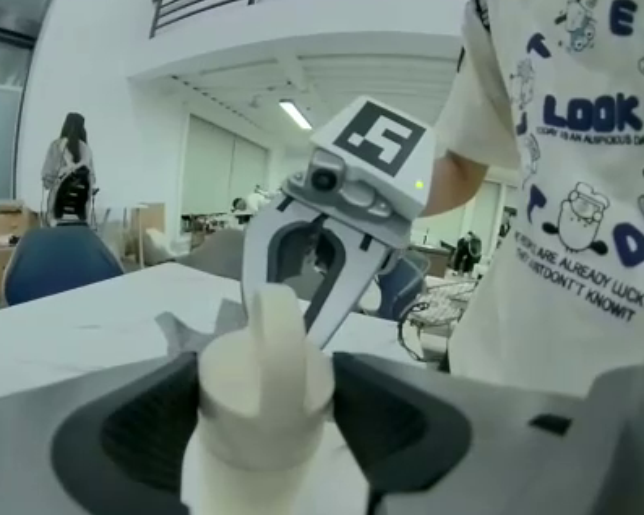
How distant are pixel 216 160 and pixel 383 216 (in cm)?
467.9

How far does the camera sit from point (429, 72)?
2297 mm

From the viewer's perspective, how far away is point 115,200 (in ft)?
7.33

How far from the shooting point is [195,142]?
3.41m

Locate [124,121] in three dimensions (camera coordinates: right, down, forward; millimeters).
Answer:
(-2339, -1662, 2059)

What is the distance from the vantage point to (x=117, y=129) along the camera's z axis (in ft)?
6.58

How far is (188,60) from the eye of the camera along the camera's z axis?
179.4 cm

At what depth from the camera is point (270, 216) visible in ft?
0.57

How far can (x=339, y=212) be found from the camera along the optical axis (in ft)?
0.59

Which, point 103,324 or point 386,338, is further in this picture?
point 386,338

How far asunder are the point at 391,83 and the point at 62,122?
3.85m

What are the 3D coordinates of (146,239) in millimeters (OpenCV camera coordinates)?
(-2152, -192, 2518)

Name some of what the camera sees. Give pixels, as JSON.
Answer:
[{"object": "drink container", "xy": [258, 390]}]

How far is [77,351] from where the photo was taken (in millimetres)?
230

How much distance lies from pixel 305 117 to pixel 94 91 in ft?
9.48

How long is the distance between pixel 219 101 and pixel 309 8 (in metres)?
2.81

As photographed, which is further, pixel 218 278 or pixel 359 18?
pixel 359 18

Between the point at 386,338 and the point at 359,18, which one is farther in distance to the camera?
the point at 359,18
